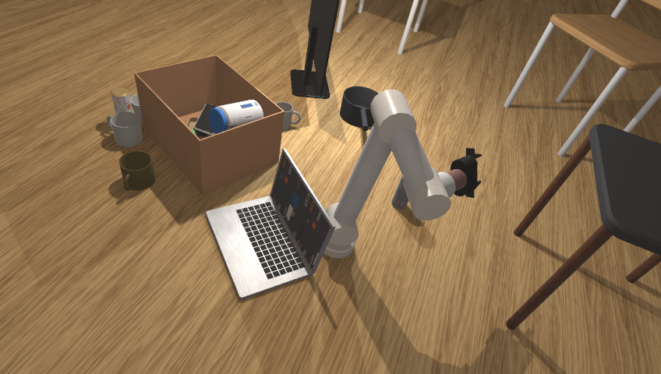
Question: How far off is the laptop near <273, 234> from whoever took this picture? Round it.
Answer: approximately 1.2 m

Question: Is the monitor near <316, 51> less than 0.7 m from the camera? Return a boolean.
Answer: false

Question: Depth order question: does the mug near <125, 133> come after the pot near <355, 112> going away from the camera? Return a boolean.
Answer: false

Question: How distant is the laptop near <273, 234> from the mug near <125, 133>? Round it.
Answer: approximately 0.6 m

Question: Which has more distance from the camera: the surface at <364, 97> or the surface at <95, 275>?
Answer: the surface at <364, 97>

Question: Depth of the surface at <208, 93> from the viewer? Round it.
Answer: approximately 1.6 m

